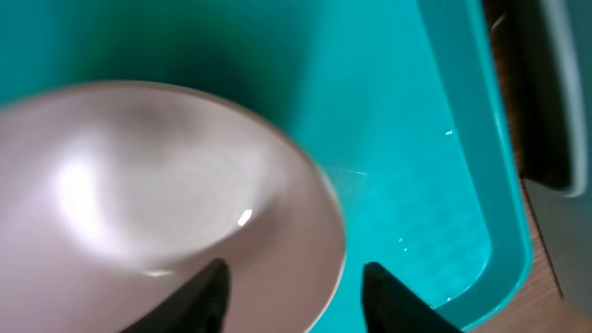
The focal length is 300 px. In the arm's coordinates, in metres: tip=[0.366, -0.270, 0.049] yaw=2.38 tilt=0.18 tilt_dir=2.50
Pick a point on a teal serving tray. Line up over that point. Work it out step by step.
Teal serving tray: at (364, 73)
Spot straight below the gripper: (279, 213)
Gap right in the picture ~ 0.038 m
Gap up in the picture ~ 0.054 m
Picture right, in the arm's axes = (cos(yaw), sin(yaw)) = (cos(2.38), sin(2.38)) = (-0.724, 0.690)
Picture up, in the arm's axes = (-sin(yaw), cos(yaw)) = (-0.690, -0.724)
Move = gap right * picture right + gap up * picture up = 0.038 * (-0.724, 0.690) + 0.054 * (-0.690, -0.724) = (-0.065, -0.013) m
Goal = tip + move = (0.366, -0.270) + (-0.065, -0.013) = (0.301, -0.283) m
Distance to move = sqrt((-0.065)**2 + (-0.013)**2) = 0.066 m
Lined up before moving (within 0.02 m)? 0.066 >= 0.02, so no
